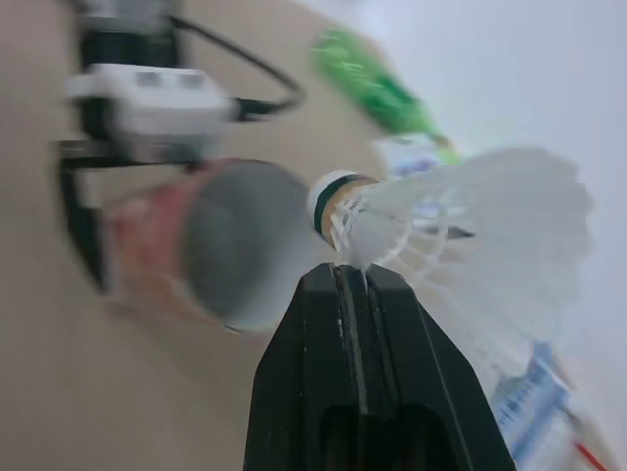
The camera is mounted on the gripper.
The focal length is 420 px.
Between the spot at [157, 162] and the spot at [372, 338], which is at greater depth? spot at [157, 162]
Which of the two, the spot at [376, 107] or the spot at [434, 331], is further from the camera? spot at [376, 107]
What distance separates the spot at [317, 52] from the camera, in centimetres? Roughly is fine. 59
Is distance camera to the spot at [328, 88] smaller than 98cm? Yes.
Tell me the distance between the spot at [157, 162] and the spot at [99, 19]. I need it in centimetres. Roughly is fine. 9
